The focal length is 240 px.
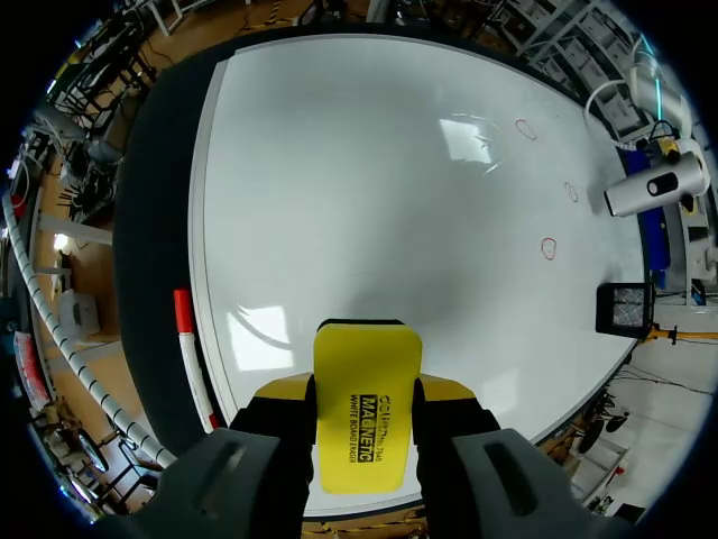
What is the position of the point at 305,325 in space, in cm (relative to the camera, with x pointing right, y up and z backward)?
(-4.5, -3.8, -17.2)

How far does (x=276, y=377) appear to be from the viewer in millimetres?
167

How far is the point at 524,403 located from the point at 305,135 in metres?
0.363

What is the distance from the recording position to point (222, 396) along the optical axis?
159mm

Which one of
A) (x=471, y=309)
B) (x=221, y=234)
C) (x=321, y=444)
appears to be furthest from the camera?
(x=471, y=309)

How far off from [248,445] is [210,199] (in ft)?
0.629

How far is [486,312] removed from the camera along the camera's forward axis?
193mm

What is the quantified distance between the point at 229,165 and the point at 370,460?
0.777 feet

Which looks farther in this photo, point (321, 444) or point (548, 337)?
point (548, 337)

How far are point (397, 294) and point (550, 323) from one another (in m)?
0.193

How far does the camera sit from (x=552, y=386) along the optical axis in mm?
206

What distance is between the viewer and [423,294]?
185 mm

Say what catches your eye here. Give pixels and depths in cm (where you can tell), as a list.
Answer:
- probe (656, 190)
- yellow eraser (365, 411): 9.1 cm
- red-and-white marker (192, 353): 15.6 cm

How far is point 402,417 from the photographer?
0.301ft

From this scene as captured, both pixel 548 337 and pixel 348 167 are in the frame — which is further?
pixel 548 337

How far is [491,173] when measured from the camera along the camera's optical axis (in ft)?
0.660

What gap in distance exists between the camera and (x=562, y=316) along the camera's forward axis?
210 millimetres

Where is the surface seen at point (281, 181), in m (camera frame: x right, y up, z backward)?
(-0.068, 0.076, -0.174)
